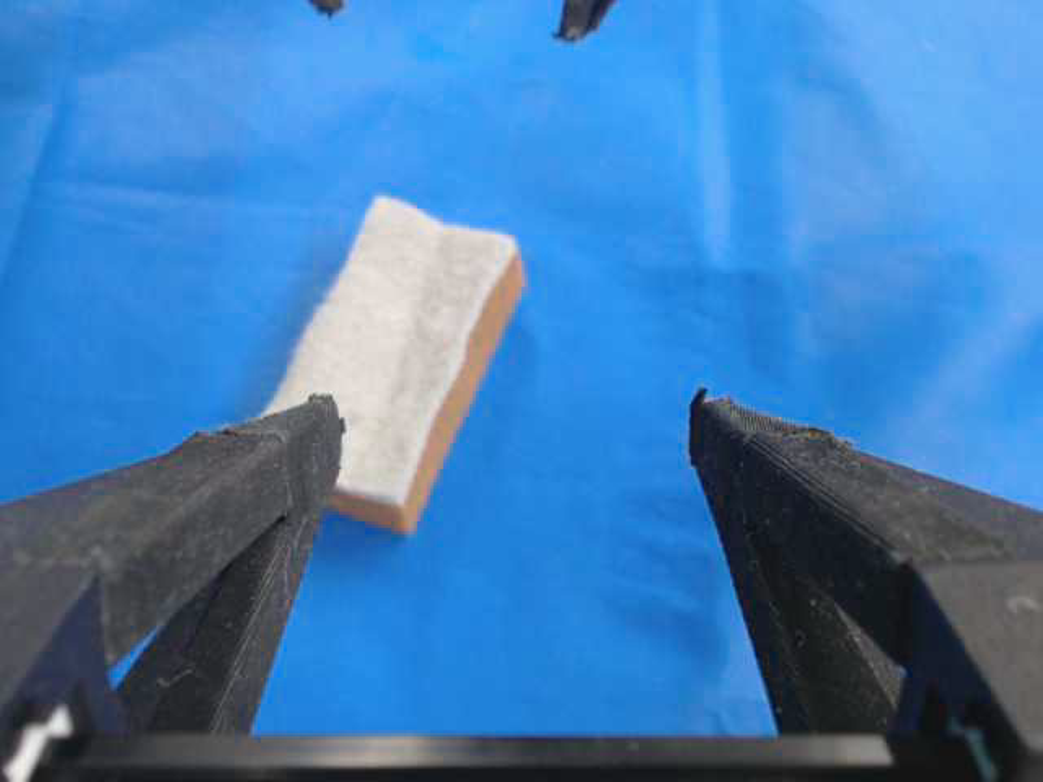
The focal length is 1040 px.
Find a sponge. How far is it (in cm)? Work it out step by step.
Position in the image: (409, 349)
Opposite edges: (311, 322), (475, 397)
Span in the image = √((475 − 311)² + (397 − 322)²) = 180 px
True span ≈ 6.2 cm
Depth = focal length × true span / span in the image = 1040 × 6.2 / 180 = 35.8 cm
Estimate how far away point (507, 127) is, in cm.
41.1
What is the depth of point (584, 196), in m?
0.40
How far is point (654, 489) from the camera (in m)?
0.35
